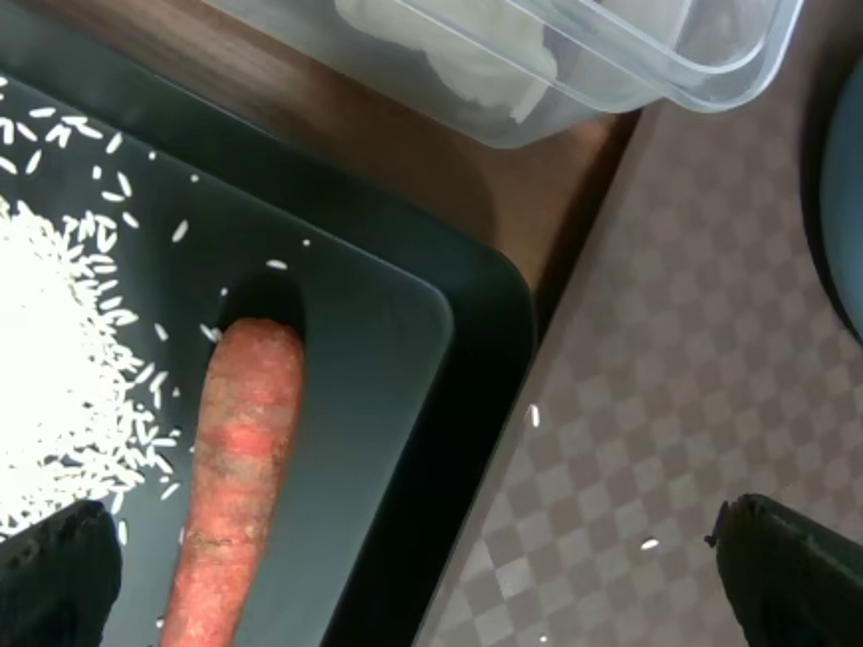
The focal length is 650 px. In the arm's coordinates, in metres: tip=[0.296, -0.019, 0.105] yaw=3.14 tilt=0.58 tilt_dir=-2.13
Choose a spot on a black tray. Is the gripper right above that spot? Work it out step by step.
Black tray: pixel (409, 324)
Spot straight below the gripper: (303, 432)
Offset right in the image ≈ 0.038 m
Offset up in the image ≈ 0.030 m
Image right, in the arm's axes = (cos(yaw), sin(yaw)) = (cos(3.14), sin(3.14)) = (-1.000, 0.002)
Image up, in the arm's axes = (-sin(yaw), cos(yaw)) = (-0.002, -1.000)
Move = offset right * image right + offset up * image up = 0.038 * (-1.000, 0.002) + 0.030 * (-0.002, -1.000) = (-0.038, -0.030) m
New position = tip + move = (0.296, -0.019) + (-0.038, -0.030) = (0.258, -0.049) m
Distance to move = sqrt((-0.038)^2 + (-0.030)^2) = 0.048 m
Lined up (within 0.02 m)? 0.048 >= 0.02, so no
